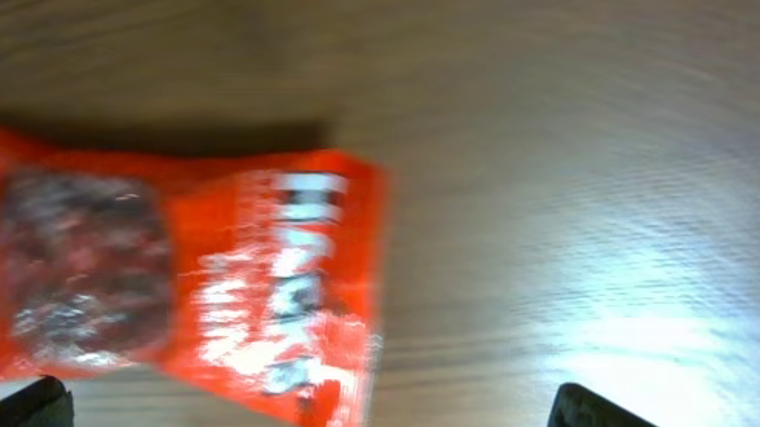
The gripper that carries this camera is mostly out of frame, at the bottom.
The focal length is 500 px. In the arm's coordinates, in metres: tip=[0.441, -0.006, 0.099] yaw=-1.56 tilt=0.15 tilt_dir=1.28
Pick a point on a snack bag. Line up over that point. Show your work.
Snack bag: at (187, 265)
Spot straight below the gripper: (343, 236)
Gap right in the image ≈ -0.054 m
Gap up in the image ≈ -0.012 m
Image right, in the arm's axes = (cos(yaw), sin(yaw)) = (cos(-1.56), sin(-1.56)) = (0.011, -1.000)
Image up, in the arm's axes = (-sin(yaw), cos(yaw)) = (1.000, 0.011)
Move = gap right * image right + gap up * image up = -0.054 * (0.011, -1.000) + (-0.012) * (1.000, 0.011) = (-0.013, 0.054) m
New position = tip + move = (0.441, -0.006) + (-0.013, 0.054) = (0.428, 0.048) m
Distance to move = sqrt((-0.013)^2 + 0.054^2) = 0.056 m
Lined up to begin with (within 0.02 m)? 0.056 >= 0.02, so no
